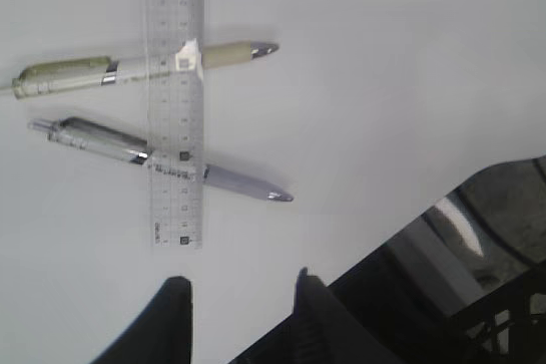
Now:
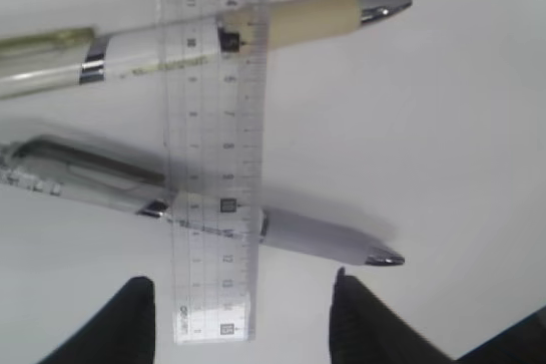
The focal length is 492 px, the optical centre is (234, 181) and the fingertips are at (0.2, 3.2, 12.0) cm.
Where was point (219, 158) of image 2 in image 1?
[179, 127]
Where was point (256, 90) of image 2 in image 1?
[199, 89]
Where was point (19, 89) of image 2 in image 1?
[68, 87]
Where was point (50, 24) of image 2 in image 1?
[86, 54]
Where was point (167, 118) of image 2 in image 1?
[149, 104]
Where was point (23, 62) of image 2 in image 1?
[71, 72]
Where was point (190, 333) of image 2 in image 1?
[161, 242]
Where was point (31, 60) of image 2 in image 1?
[75, 71]
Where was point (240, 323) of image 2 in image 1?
[193, 236]
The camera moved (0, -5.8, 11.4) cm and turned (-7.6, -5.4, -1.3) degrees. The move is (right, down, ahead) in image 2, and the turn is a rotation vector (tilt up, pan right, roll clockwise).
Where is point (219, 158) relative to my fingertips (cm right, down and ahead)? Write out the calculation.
Same point in image 1: (179, 127)
Lens distortion: small
With the camera's turn undone = (179, 127) rotated by (7.6, 5.4, 1.3) degrees = (227, 59)
Shift in y = 59 - 158 = -99 px
Pixels from centre = 59 - 181 = -122 px
Depth = (focal length * move down - pixels from centre * move ahead) / shift = (492 * (-5.8) - (-122) * 11.4) / (-99) = (-2853.6 - (-1390.8)) / (-99) = -1462.8 / (-99) = 14.8 cm
Right of the camera = (x - centre x) * depth / focal length = (219 - 234) * 14.8 / 492 = -0.5 cm
Down from the camera = (y - centre y) * depth / focal length = (158 - 181) * 14.8 / 492 = -0.7 cm
From the fingertips = (right, down, depth) - fingertips = (-0.5, -0.7, 14.8) - (0.2, 3.2, 12.0) = (-0.7, -3.9, 2.8) cm
Between the fingers? no
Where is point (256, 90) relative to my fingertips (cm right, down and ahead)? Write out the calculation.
Same point in image 1: (199, 89)
Lens distortion: small
With the camera's turn undone = (199, 89) rotated by (7.6, 5.4, 1.3) degrees = (248, 19)
Shift in y = 19 - 90 = -71 px
Pixels from centre = 19 - 181 = -162 px
Depth = (focal length * move down - pixels from centre * move ahead) / shift = (492 * (-5.8) - (-162) * 11.4) / (-71) = (-2853.6 - (-1846.8)) / (-71) = -1006.8 / (-71) = 14.2 cm
Right of the camera = (x - centre x) * depth / focal length = (256 - 234) * 14.2 / 492 = 0.6 cm
Down from the camera = (y - centre y) * depth / focal length = (90 - 181) * 14.2 / 492 = -2.6 cm
From the fingertips = (right, down, depth) - fingertips = (0.6, -2.6, 14.2) - (0.2, 3.2, 12.0) = (0.4, -5.8, 2.2) cm
Between the fingers? no
